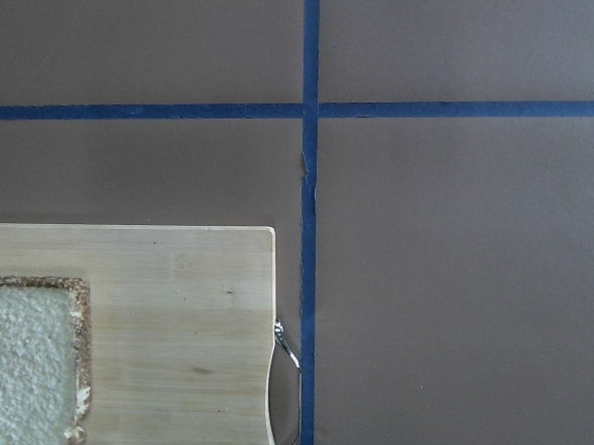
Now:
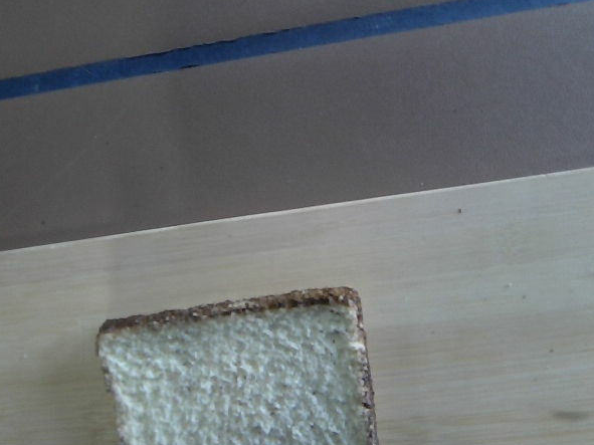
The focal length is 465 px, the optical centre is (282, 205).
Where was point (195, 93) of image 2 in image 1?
[12, 138]
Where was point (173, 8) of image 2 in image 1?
[3, 78]
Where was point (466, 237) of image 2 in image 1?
[157, 258]
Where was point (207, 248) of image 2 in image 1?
[3, 241]
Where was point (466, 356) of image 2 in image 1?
[148, 328]
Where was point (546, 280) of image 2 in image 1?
[200, 291]
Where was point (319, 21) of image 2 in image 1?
[95, 103]
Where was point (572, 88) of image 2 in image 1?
[246, 174]
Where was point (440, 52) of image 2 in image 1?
[169, 137]
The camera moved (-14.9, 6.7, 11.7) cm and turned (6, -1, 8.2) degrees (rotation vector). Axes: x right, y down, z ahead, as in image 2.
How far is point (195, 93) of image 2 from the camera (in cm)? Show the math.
In image 1: (12, 138)
Lens distortion: small
Without the rotation = (12, 138) rotated by (-6, 1, -8.2) degrees = (21, 225)
Shift in x = 21 − 195 = -174 px
Pixels from centre = 21 − 282 = -261 px
Depth = (focal length × move right − pixels from centre × move ahead) / shift = (465 × (-14.9) − (-261) × 11.7) / (-174) = (-6928.5 − (-3053.7)) / (-174) = -3874.8 / (-174) = 22.3 cm
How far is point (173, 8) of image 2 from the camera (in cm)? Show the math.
In image 1: (3, 78)
Lens distortion: small
Without the rotation = (3, 78) rotated by (-6, 1, -8.2) degrees = (7, 169)
Shift in x = 7 − 173 = -166 px
Pixels from centre = 7 − 282 = -275 px
Depth = (focal length × move right − pixels from centre × move ahead) / shift = (465 × (-14.9) − (-275) × 11.7) / (-166) = (-6928.5 − (-3217.5)) / (-166) = -3711 / (-166) = 22.4 cm
